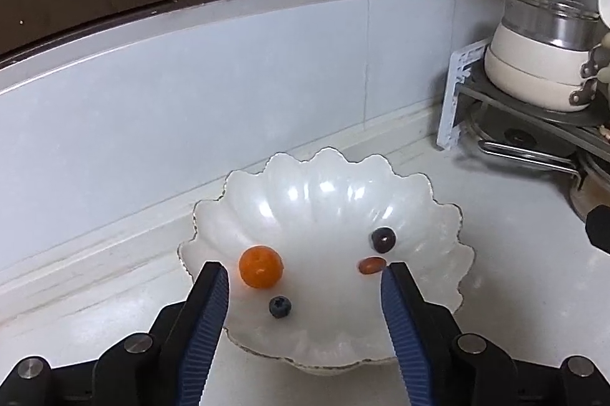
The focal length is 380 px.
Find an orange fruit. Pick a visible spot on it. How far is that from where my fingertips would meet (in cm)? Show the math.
Where the fingertips would meet: at (304, 274), depth ~ 13.1 cm
Orange fruit: at (259, 266), depth ~ 37.5 cm
Ahead = object depth - fingertip depth = 37.5 - 13.1 = 24.4 cm
Right of the fingertips ~ -4.5 cm
Down from the fingertips ~ 5.7 cm
Straight-line distance = sqrt(ahead**2 + right**2 + down**2) = sqrt(24.4**2 + (-4.5)**2 + 5.7**2) = 25.5 cm
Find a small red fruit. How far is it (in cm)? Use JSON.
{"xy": [371, 266], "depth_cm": 39.3}
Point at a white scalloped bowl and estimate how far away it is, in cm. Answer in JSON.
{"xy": [327, 187], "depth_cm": 47.3}
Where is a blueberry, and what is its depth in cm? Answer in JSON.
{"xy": [281, 306], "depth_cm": 35.9}
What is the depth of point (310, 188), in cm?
47.3
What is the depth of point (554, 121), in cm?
41.1
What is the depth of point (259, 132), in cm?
45.5
